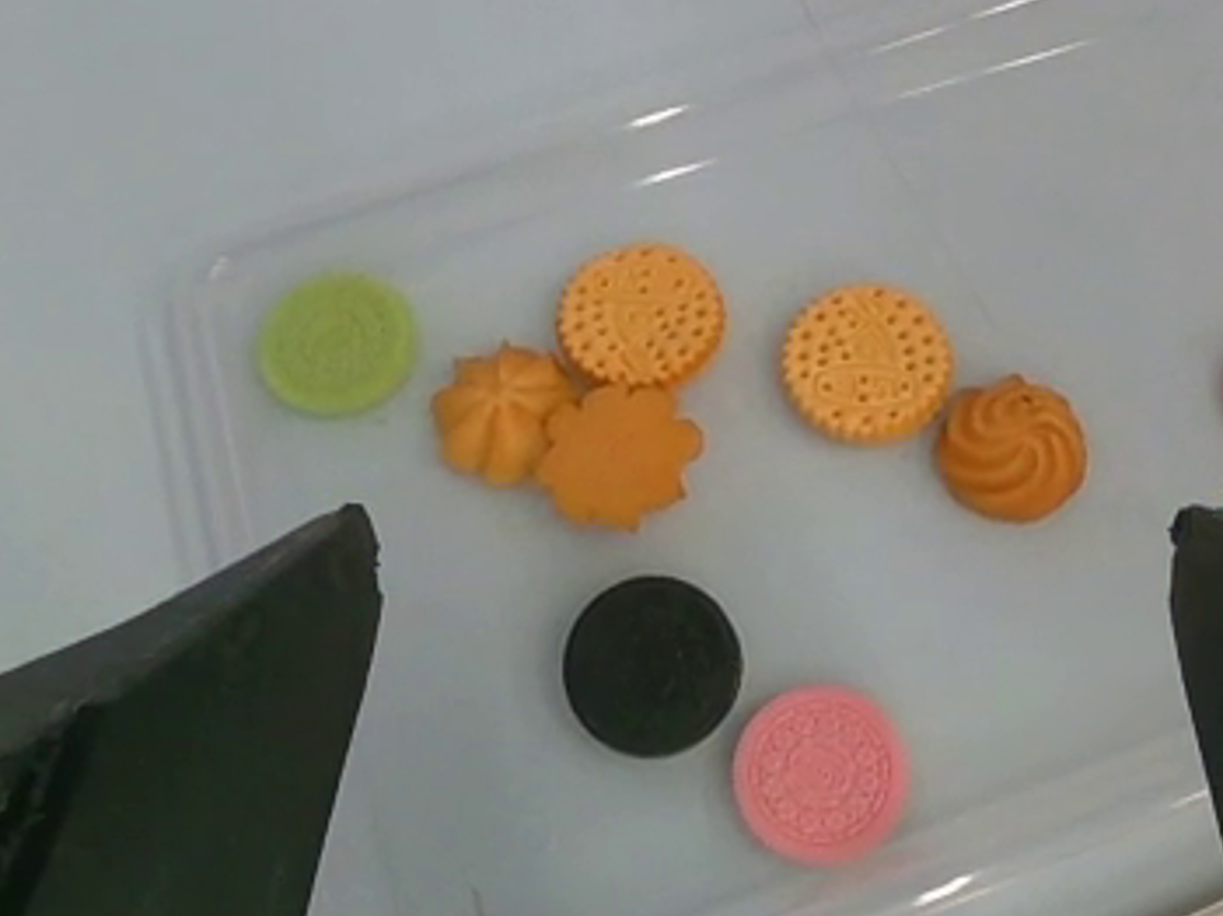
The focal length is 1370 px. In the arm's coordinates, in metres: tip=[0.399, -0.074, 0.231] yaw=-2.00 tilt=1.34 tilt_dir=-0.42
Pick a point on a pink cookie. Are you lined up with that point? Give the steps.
Pink cookie: at (822, 777)
Spot straight below the gripper: (810, 830)
Offset right in the picture ≈ 0.003 m
Offset up in the picture ≈ 0.013 m
Picture right, in the arm's axes = (cos(yaw), sin(yaw)) = (cos(-2.00), sin(-2.00)) = (-0.416, -0.909)
Picture up, in the arm's axes = (-sin(yaw), cos(yaw)) = (0.909, -0.416)
Move = offset right × picture right + offset up × picture up = 0.003 × (-0.416, -0.909) + 0.013 × (0.909, -0.416) = (0.011, -0.008) m
Target = tip + move = (0.399, -0.074) + (0.011, -0.008) = (0.410, -0.082) m
Length of the move = √(0.011² + (-0.008)²) = 0.014 m
Lined up (within 0.02 m)? 0.014 < 0.02, so yes
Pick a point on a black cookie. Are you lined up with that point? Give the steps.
Black cookie: at (651, 655)
Spot straight below the gripper: (810, 830)
Offset right in the picture ≈ -0.040 m
Offset up in the picture ≈ 0.042 m
Picture right, in the arm's axes = (cos(yaw), sin(yaw)) = (cos(-2.00), sin(-2.00)) = (-0.416, -0.909)
Picture up, in the arm's axes = (-sin(yaw), cos(yaw)) = (0.909, -0.416)
Move = offset right × picture right + offset up × picture up = -0.040 × (-0.416, -0.909) + 0.042 × (0.909, -0.416) = (0.055, 0.019) m
Target = tip + move = (0.399, -0.074) + (0.055, 0.019) = (0.454, -0.055) m
Length of the move = √(0.055² + 0.019²) = 0.058 m
Lined up (within 0.02 m)? 0.058 ≥ 0.02, so no
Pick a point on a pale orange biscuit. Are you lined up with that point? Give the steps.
Pale orange biscuit: at (868, 361)
Spot straight below the gripper: (810, 830)
Offset right in the picture ≈ 0.017 m
Offset up in the picture ≈ 0.126 m
Picture right, in the arm's axes = (cos(yaw), sin(yaw)) = (cos(-2.00), sin(-2.00)) = (-0.416, -0.909)
Picture up, in the arm's axes = (-sin(yaw), cos(yaw)) = (0.909, -0.416)
Move = offset right × picture right + offset up × picture up = 0.017 × (-0.416, -0.909) + 0.126 × (0.909, -0.416) = (0.107, -0.068) m
Target = tip + move = (0.399, -0.074) + (0.107, -0.068) = (0.506, -0.142) m
Length of the move = √(0.107² + (-0.068)²) = 0.127 m
Lined up (within 0.02 m)? 0.127 ≥ 0.02, so no
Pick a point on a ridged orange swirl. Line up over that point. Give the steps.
Ridged orange swirl: at (1008, 456)
Spot straight below the gripper: (810, 830)
Offset right in the picture ≈ 0.054 m
Offset up in the picture ≈ 0.096 m
Picture right, in the arm's axes = (cos(yaw), sin(yaw)) = (cos(-2.00), sin(-2.00)) = (-0.416, -0.909)
Picture up, in the arm's axes = (-sin(yaw), cos(yaw)) = (0.909, -0.416)
Move = offset right × picture right + offset up × picture up = 0.054 × (-0.416, -0.909) + 0.096 × (0.909, -0.416) = (0.065, -0.089) m
Target = tip + move = (0.399, -0.074) + (0.065, -0.089) = (0.464, -0.163) m
Length of the move = √(0.065² + (-0.089)²) = 0.110 m
Lined up already (within 0.02 m)? 0.110 ≥ 0.02, so no
